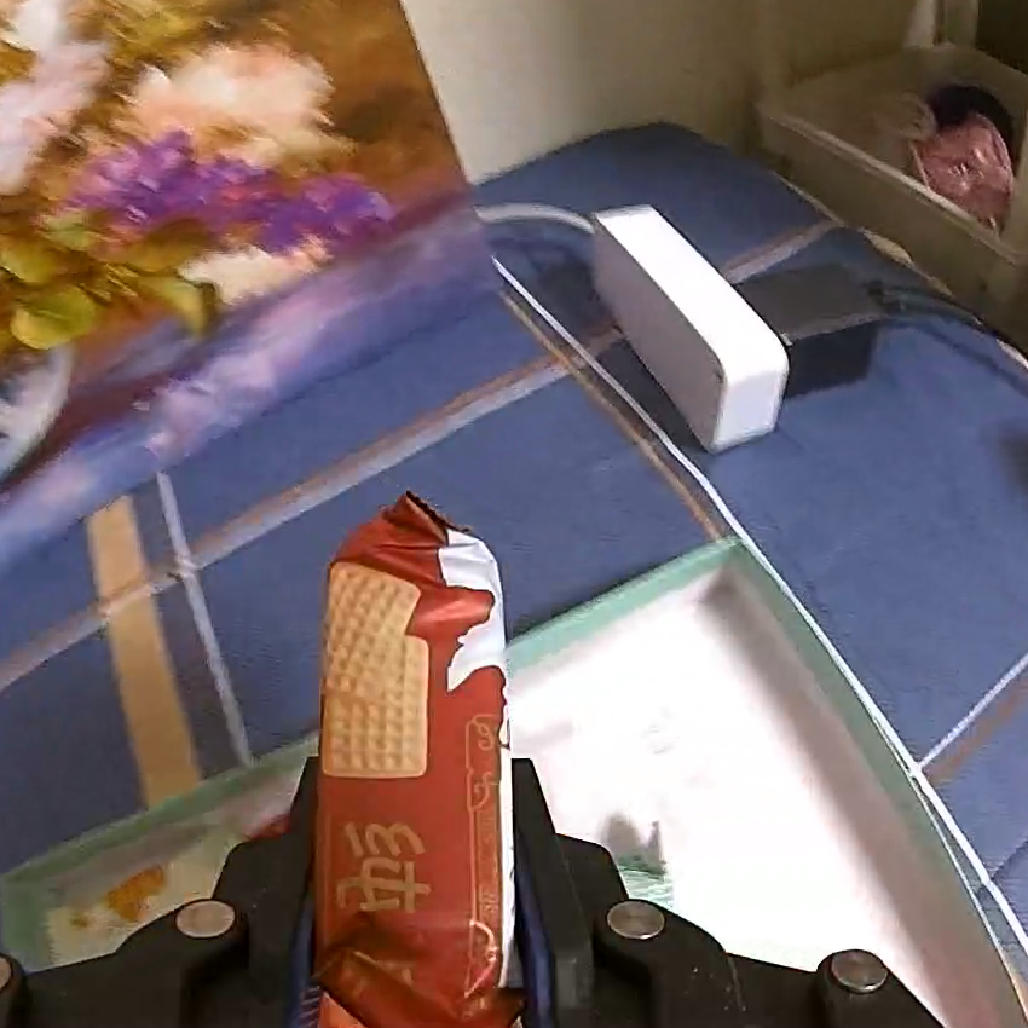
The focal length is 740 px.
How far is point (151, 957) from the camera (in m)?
0.068
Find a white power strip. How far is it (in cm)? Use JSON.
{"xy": [682, 317], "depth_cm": 26.0}
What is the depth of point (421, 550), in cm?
10.3
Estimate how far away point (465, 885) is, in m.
0.080
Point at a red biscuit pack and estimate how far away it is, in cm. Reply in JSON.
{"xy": [413, 748], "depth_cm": 8.9}
